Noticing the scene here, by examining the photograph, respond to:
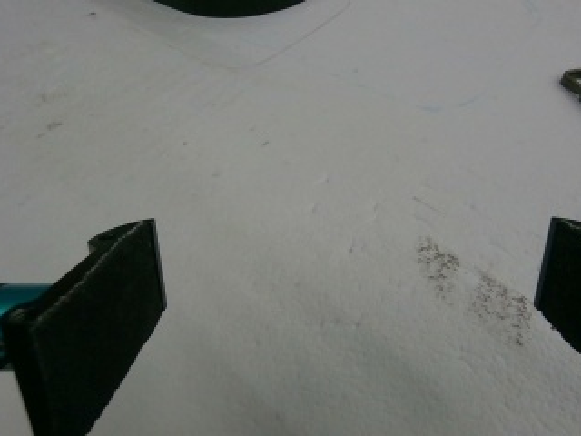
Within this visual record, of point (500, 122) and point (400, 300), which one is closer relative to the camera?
point (400, 300)

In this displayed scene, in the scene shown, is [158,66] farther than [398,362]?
Yes

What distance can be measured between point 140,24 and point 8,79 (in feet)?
0.33

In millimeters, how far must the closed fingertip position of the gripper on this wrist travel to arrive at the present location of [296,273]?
55

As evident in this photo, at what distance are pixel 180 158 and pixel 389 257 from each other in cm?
11.9

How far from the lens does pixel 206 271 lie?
0.547 feet

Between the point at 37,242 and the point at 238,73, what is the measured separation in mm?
153

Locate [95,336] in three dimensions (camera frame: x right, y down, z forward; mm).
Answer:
(-34, 21, 70)

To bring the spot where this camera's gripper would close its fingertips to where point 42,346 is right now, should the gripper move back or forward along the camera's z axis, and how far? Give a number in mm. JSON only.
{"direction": "back", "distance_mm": 54}

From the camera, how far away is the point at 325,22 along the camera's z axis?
0.30m

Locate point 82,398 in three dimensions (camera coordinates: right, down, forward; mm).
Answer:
(-34, 30, 66)

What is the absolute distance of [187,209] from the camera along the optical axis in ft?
0.62

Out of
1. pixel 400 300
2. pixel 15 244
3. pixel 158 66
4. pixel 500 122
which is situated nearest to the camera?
pixel 400 300

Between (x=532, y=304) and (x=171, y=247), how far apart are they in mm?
150

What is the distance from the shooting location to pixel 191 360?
14.4cm

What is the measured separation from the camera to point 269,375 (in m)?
0.14

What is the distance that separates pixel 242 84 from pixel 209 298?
14.8 cm

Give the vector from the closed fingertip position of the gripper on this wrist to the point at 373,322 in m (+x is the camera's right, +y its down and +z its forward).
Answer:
(0.018, 0.033, 0.037)

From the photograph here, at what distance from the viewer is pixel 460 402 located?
0.424 feet

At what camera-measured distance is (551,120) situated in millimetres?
214

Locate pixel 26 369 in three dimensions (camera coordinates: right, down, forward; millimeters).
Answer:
(-38, 22, 58)

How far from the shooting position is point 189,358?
14.5 cm

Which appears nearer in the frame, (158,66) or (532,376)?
(532,376)

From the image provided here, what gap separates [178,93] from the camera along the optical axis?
248mm

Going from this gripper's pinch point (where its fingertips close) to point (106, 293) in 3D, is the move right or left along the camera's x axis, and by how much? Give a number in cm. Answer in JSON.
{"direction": "left", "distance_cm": 4.7}

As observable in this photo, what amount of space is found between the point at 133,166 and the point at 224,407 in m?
0.13

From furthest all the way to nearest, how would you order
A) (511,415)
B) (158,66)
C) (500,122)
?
1. (158,66)
2. (500,122)
3. (511,415)
